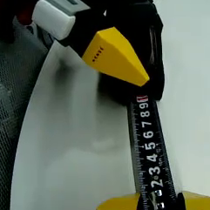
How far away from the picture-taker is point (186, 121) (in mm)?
146

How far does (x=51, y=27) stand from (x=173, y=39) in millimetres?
164

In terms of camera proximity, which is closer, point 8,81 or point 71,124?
point 71,124

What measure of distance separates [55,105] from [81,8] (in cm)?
11.1

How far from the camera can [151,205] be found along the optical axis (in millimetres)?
106

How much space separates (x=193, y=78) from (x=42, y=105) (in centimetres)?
17.1

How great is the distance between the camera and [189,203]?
79mm

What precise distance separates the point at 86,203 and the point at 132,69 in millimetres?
108

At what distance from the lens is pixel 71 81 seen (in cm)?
22.1

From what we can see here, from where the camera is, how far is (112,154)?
0.488 feet

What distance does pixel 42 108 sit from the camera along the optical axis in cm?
20.8

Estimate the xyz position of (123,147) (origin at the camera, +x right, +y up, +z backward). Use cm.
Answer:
(1.4, -3.5, -15.0)

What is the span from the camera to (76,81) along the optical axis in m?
0.218

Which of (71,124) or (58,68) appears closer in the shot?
(71,124)

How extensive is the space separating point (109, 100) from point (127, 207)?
4.54 inches

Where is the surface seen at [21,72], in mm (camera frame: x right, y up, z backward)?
(-124, 45, -248)

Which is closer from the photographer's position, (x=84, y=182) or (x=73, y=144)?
(x=84, y=182)

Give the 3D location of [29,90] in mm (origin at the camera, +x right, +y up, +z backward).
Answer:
(-111, 20, -255)

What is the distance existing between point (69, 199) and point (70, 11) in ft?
0.462

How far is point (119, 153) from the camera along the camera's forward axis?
0.484 feet

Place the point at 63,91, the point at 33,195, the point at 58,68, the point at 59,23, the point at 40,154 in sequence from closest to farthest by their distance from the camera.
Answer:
1. the point at 59,23
2. the point at 33,195
3. the point at 40,154
4. the point at 63,91
5. the point at 58,68

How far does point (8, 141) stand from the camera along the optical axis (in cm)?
20.4

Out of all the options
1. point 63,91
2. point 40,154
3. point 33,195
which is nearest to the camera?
point 33,195
